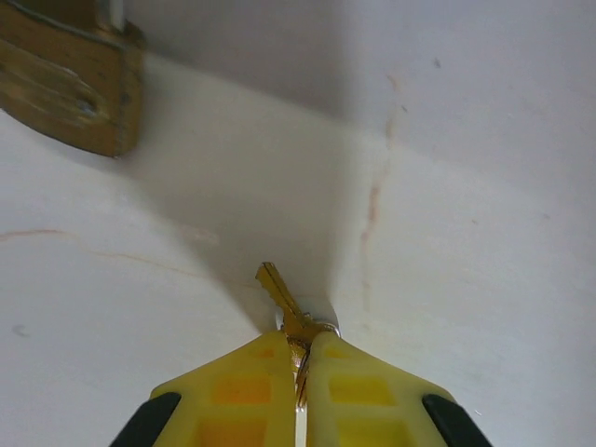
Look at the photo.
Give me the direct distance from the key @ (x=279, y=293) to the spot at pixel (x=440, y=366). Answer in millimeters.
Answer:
47
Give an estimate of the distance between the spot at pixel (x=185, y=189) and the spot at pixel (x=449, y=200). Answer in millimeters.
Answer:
61
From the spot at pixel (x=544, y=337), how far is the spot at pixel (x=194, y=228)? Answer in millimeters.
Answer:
92
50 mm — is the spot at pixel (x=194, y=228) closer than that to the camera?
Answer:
no
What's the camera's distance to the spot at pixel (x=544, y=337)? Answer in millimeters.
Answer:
91
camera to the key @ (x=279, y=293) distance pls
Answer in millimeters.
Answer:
92
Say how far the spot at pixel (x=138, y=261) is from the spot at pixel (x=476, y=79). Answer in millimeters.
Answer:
89
